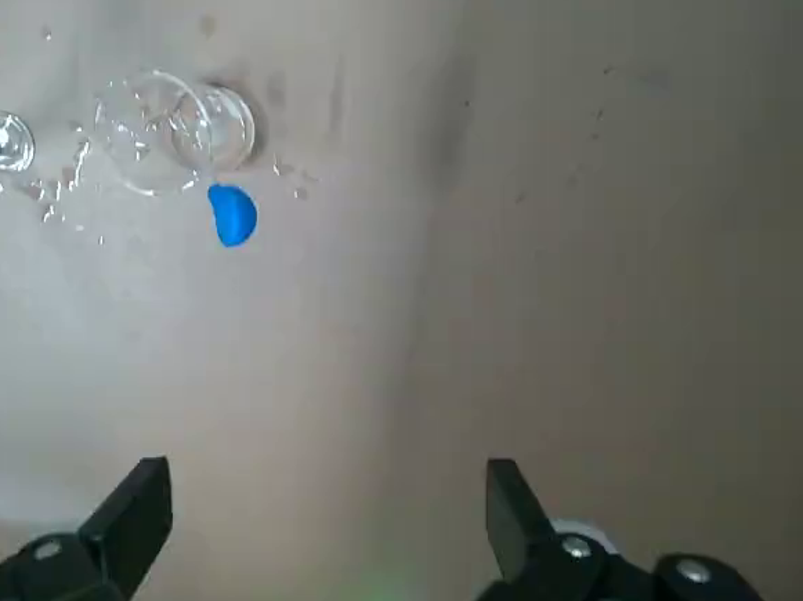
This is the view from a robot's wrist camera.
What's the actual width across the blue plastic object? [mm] 25
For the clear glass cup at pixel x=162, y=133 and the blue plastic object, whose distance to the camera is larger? clear glass cup
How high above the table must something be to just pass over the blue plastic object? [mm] 203
